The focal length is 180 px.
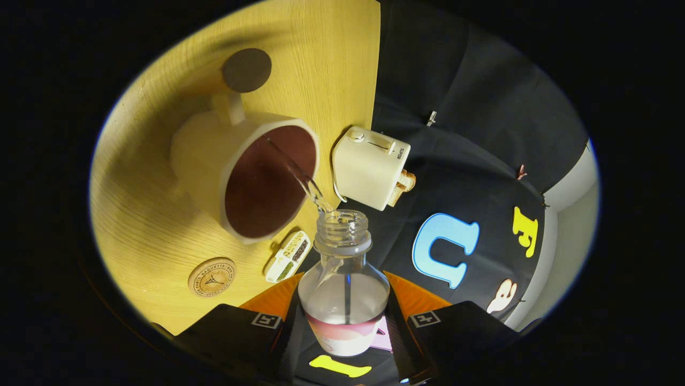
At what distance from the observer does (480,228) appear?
61.5 centimetres

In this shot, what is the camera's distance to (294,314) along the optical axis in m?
0.075

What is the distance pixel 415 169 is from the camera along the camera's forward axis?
0.793m

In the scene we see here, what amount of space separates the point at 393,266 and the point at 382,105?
3.215 ft

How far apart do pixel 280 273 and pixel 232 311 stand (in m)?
0.295

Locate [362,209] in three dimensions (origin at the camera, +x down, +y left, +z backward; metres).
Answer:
(0.040, -0.058, -0.665)

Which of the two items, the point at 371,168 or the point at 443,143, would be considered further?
the point at 443,143

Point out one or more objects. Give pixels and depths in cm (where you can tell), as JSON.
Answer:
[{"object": "clear plastic bottle", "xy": [343, 290]}, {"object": "thin clear stream", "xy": [299, 173]}, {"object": "round wooden coaster", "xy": [212, 276], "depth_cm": 16.2}, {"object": "small white tray", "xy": [289, 257], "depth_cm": 33.5}, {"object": "dark round disc", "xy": [246, 69]}, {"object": "wooden table", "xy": [149, 225]}]

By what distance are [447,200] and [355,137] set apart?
0.558 meters

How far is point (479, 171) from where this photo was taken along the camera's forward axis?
2.593 ft

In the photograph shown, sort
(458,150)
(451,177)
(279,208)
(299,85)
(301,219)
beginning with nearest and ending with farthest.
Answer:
(279,208) < (299,85) < (301,219) < (451,177) < (458,150)

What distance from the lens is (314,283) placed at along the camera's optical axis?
0.319 ft

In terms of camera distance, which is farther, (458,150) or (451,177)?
(458,150)

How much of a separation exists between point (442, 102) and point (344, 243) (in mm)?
1016

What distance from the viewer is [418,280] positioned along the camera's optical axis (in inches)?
20.91

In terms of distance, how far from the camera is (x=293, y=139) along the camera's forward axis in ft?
0.332

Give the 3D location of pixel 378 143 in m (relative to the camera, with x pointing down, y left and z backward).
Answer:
(-0.146, -0.071, -0.370)

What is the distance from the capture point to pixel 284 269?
1.078 feet
